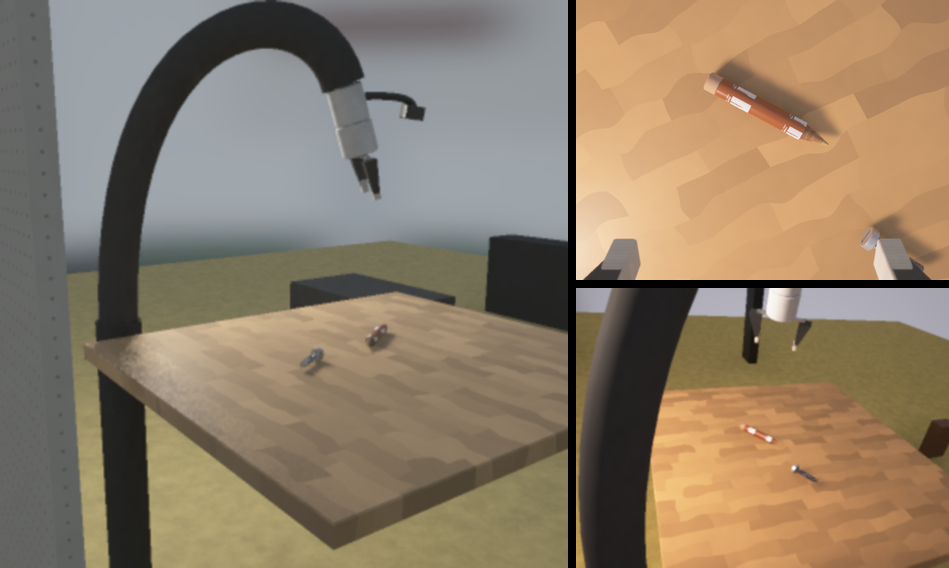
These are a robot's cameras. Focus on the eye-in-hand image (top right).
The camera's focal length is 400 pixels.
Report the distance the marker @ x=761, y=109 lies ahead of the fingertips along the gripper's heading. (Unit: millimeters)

248 millimeters

